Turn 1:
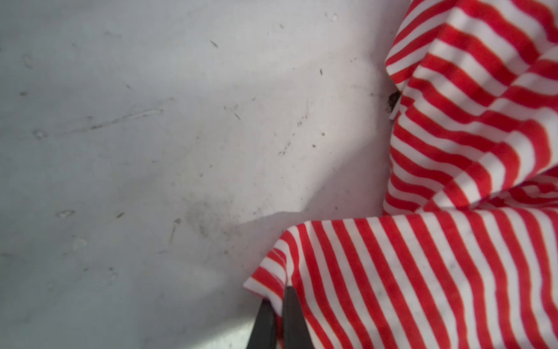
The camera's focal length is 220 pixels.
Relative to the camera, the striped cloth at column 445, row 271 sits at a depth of 8.0 centimetres.
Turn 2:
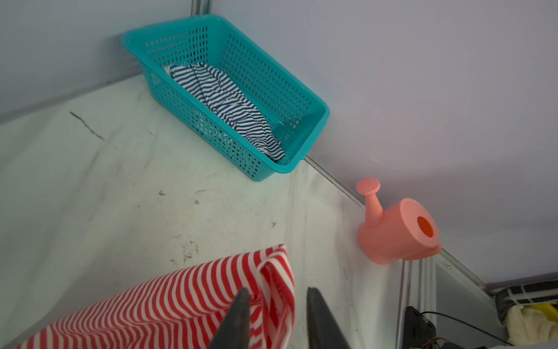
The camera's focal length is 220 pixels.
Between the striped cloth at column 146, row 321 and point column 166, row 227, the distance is 15.6 centimetres.
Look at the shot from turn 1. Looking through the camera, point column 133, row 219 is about 8.4 centimetres away.
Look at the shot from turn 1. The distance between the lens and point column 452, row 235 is 8.1 centimetres.
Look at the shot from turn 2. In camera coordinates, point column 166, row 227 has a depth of 33.6 centimetres.
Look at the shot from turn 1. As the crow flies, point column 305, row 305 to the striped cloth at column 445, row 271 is 5.6 centimetres.
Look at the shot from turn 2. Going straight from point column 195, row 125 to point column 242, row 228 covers 20.6 centimetres.
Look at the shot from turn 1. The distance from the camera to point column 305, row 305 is 9.3 centimetres.
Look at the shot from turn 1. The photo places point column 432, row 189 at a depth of 9.4 centimetres.
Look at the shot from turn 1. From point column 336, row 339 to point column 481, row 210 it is 7.5 centimetres.
